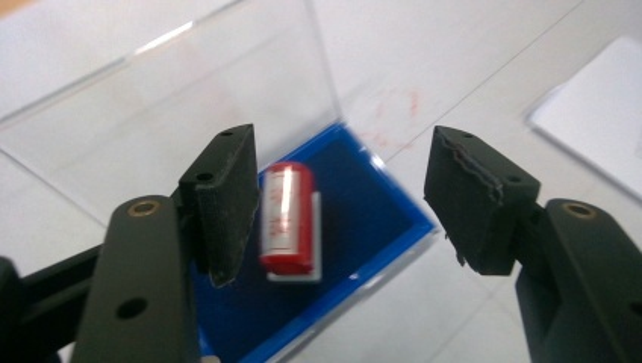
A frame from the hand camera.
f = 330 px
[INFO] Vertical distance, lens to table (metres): 0.184
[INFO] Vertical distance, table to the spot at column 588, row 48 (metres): 0.000
